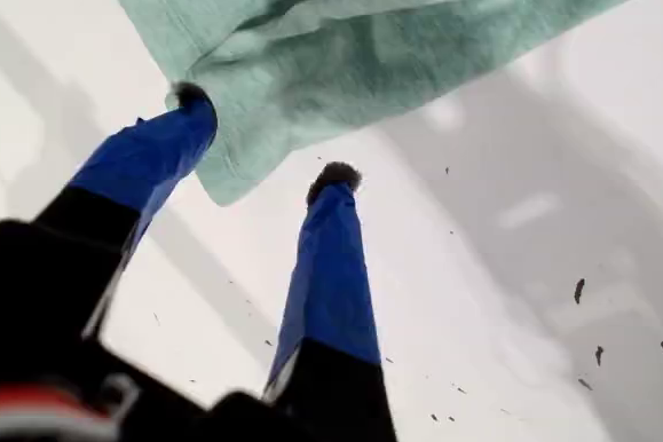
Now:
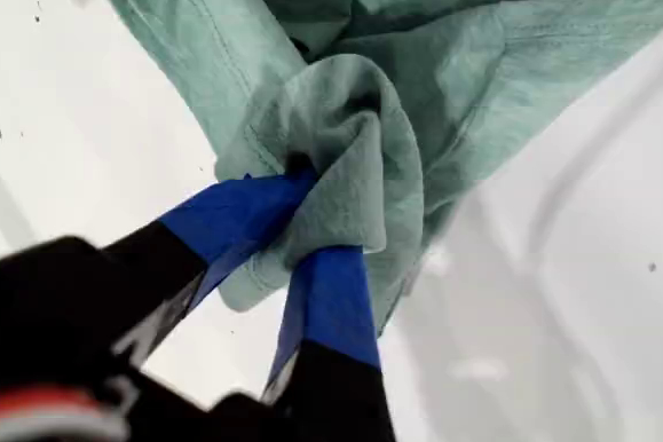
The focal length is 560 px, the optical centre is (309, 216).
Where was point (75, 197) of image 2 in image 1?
[73, 11]
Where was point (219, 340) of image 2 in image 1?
[291, 175]
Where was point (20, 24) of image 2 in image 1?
out of view
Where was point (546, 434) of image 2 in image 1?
out of view
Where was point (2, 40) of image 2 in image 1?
out of view
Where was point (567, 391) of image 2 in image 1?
out of view
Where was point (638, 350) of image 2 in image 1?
out of view
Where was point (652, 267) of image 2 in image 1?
out of view
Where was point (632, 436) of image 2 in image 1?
out of view
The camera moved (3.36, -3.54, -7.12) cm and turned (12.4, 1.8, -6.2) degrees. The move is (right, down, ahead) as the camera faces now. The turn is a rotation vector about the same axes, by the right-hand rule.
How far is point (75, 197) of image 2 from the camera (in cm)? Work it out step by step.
In image 1: (73, 11)
Lens distortion: small
With the camera's turn undone = (73, 11) rotated by (-12.4, -1.8, 6.2) degrees = (82, 115)
Shift in y = 115 − 197 = -82 px
Pixels from centre = 115 − 216 = -101 px
Depth = (focal length × move down − pixels from centre × move ahead) ÷ shift = (560 × (-3.54) − (-101) × (-7.12)) ÷ (-82) = (-1982.4 − 719.12) ÷ (-82) = -2701.52 ÷ (-82) = 32.9 cm
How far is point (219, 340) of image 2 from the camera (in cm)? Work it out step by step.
In image 1: (291, 175)
Lens distortion: small
With the camera's turn undone = (291, 175) rotated by (-12.4, -1.8, 6.2) degrees = (271, 294)
Shift in x = 271 − 219 = 52 px
Pixels from centre = 271 − 309 = -38 px
Depth = (focal length × move right − pixels from centre × move ahead) ÷ shift = (560 × 3.36 − (-38) × (-7.12)) ÷ 52 = (1881.6 − 270.56) ÷ 52 = 1611.04 ÷ 52 = 31.0 cm
